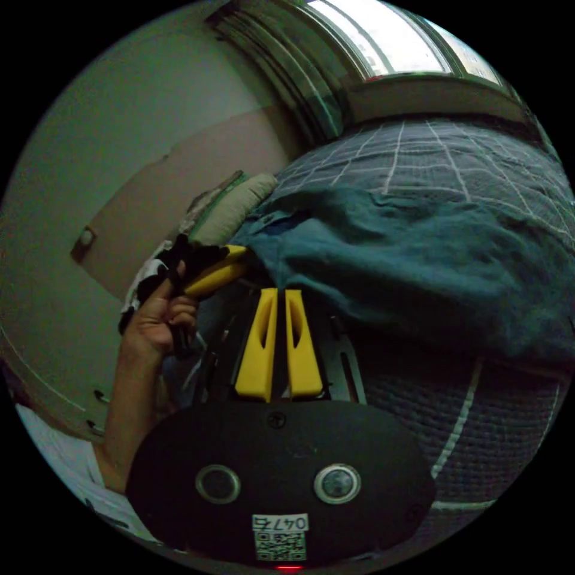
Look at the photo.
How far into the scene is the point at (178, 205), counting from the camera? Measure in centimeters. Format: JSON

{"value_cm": 77.2}

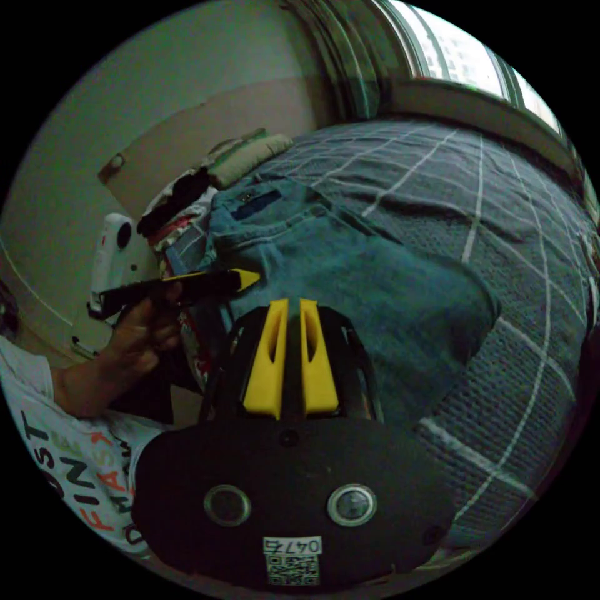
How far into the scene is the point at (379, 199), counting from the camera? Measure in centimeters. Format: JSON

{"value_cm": 30.0}

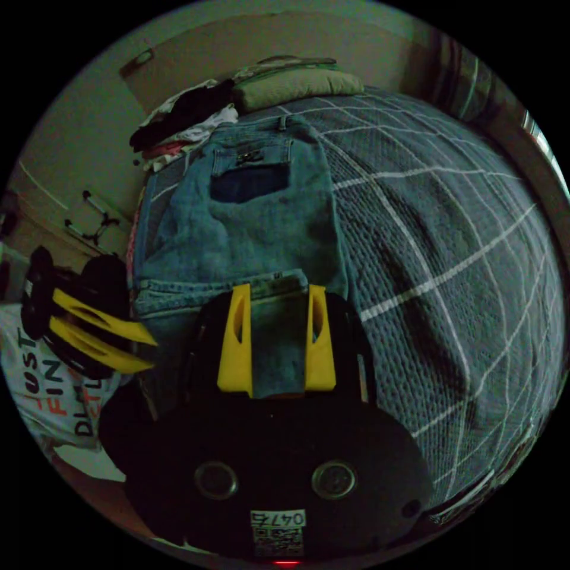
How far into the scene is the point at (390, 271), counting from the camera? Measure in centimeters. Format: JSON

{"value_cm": 18.9}

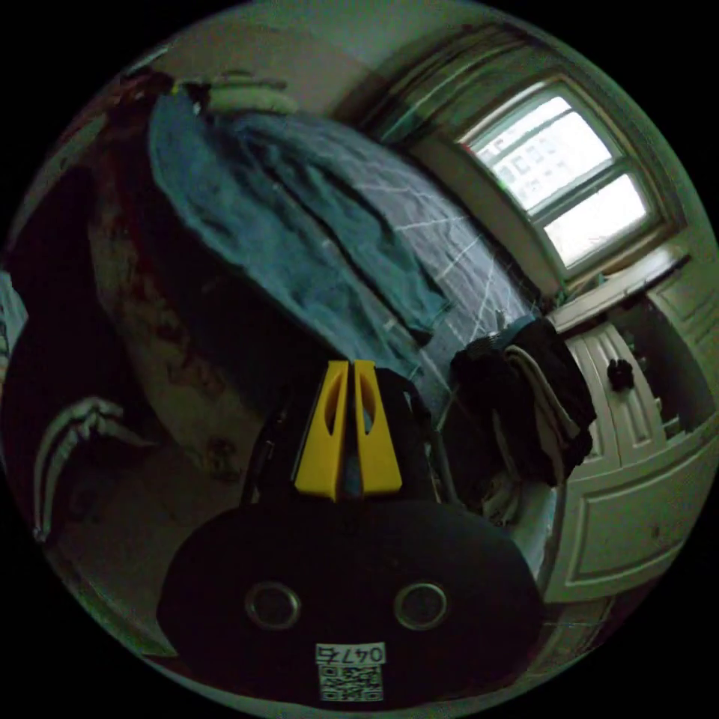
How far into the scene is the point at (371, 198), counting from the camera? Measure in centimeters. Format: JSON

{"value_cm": 52.7}

